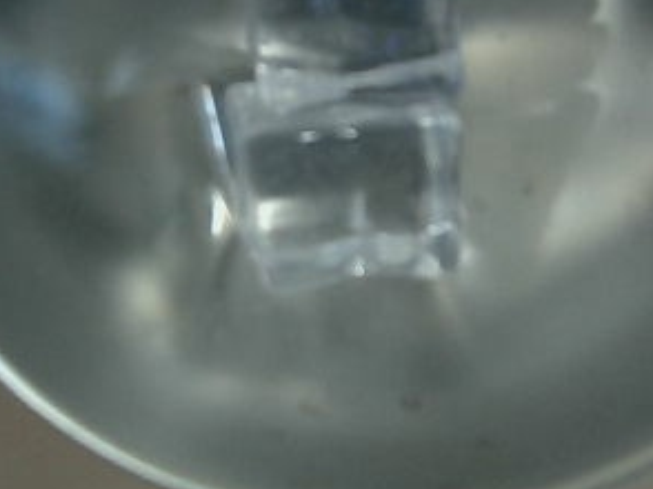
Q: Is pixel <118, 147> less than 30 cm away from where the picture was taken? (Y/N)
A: Y
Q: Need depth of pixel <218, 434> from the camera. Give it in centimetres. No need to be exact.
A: 10 cm
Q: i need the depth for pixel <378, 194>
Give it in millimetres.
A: 108 mm
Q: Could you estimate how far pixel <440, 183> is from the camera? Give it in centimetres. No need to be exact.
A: 11 cm
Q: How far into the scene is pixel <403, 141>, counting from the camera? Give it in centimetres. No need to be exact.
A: 11 cm
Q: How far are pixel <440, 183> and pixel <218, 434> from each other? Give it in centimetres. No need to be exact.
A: 3 cm
